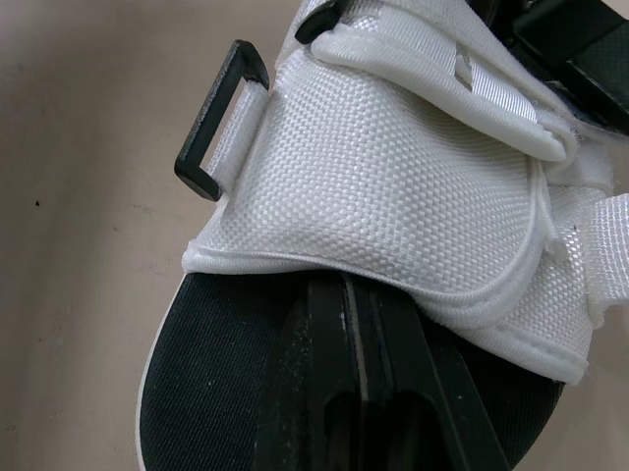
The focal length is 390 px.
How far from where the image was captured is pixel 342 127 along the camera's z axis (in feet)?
0.26

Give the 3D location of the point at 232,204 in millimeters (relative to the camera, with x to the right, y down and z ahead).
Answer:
(-17, -7, 83)

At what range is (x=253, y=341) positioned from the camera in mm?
84

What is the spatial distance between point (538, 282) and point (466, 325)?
2.9 centimetres

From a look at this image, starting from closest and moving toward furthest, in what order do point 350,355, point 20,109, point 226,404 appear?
1. point 350,355
2. point 226,404
3. point 20,109

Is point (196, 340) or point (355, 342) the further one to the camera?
point (196, 340)

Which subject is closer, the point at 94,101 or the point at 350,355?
the point at 350,355

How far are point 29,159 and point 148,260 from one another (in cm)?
5.9

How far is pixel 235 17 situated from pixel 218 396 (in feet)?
0.52

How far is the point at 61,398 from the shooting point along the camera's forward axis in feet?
0.32

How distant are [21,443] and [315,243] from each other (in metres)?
0.09

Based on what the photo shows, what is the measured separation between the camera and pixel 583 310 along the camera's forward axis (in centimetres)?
9.5

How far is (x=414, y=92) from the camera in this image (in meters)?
0.08

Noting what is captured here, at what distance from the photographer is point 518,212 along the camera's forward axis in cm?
9.0

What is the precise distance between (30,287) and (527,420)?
0.14 metres

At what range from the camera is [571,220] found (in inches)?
3.94

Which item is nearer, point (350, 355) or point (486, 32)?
point (350, 355)

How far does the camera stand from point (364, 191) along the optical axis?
75 mm

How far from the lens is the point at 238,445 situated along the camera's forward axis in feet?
0.26

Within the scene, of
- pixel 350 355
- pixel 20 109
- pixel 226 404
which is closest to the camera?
pixel 350 355

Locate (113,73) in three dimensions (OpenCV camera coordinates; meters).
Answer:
(-0.079, -0.064, 0.151)

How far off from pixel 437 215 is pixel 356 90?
1.23 inches

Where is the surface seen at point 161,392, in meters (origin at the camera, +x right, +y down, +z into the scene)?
(-0.032, 0.034, 0.082)
